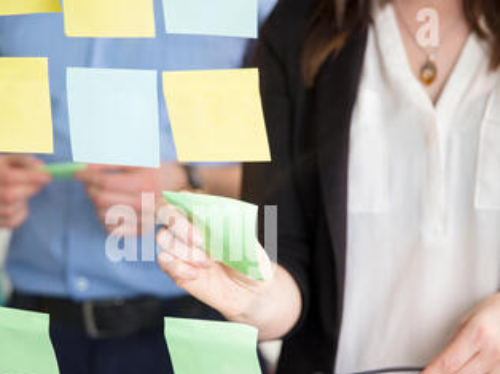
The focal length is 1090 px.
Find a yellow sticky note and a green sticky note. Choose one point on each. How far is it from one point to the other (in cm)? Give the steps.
Yellow sticky note: pixel (217, 115), depth: about 85.8 cm
Green sticky note: pixel (215, 358), depth: about 89.5 cm
Gap in the image plane: about 19.6 cm
Depth gap = 89.5 - 85.8 = 3.7 cm
Total distance = sqrt(gap in the image plane^2 + depth gap^2) = sqrt(19.6^2 + 3.7^2) = 19.9 cm
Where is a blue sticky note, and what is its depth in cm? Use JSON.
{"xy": [113, 116], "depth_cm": 87.7}
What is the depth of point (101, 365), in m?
1.19
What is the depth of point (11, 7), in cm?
91.1
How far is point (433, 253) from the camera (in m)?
0.95
